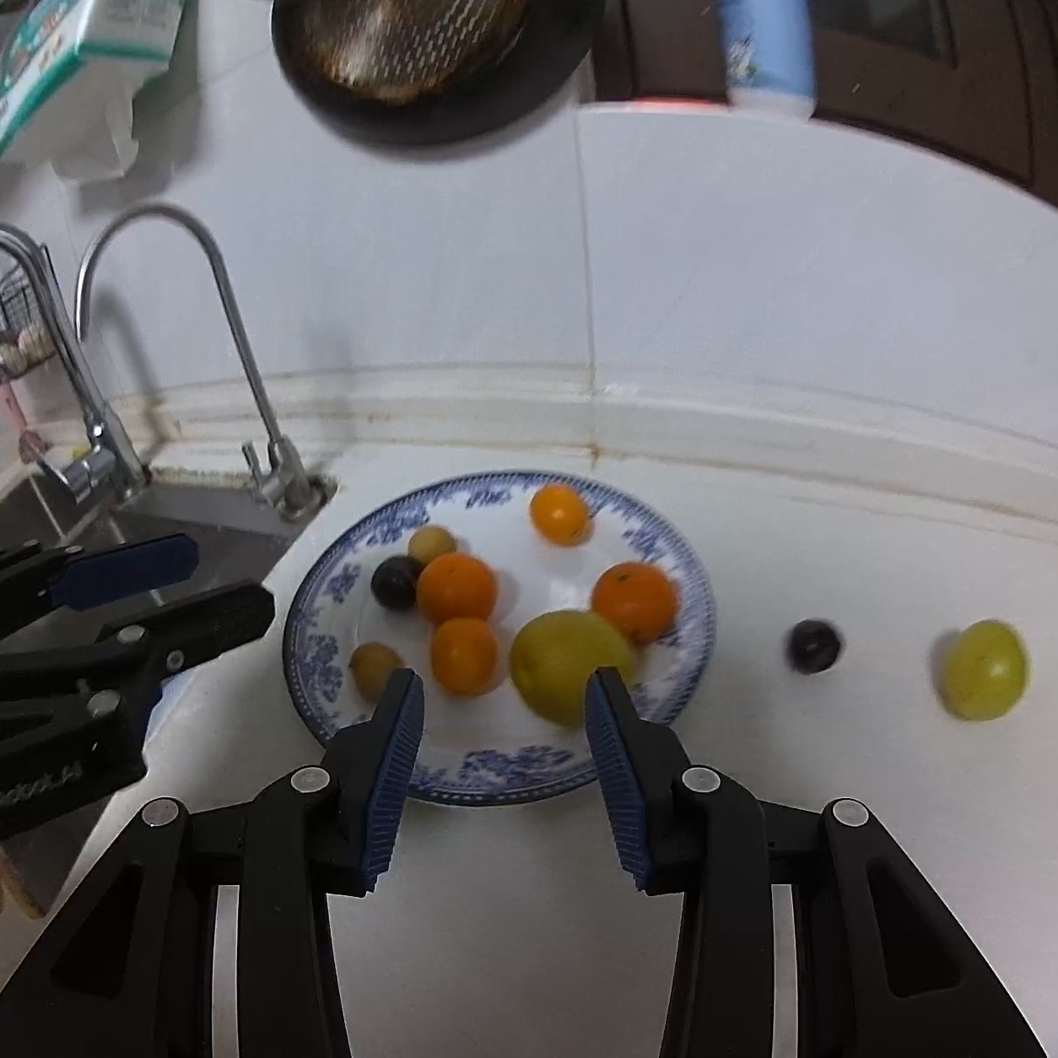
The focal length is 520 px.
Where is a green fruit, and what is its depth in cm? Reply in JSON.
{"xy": [559, 648], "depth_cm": 19.7}
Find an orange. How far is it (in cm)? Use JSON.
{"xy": [634, 595], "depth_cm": 22.7}
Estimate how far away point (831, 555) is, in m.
0.274
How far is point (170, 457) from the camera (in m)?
0.500
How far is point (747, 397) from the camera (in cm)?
32.7
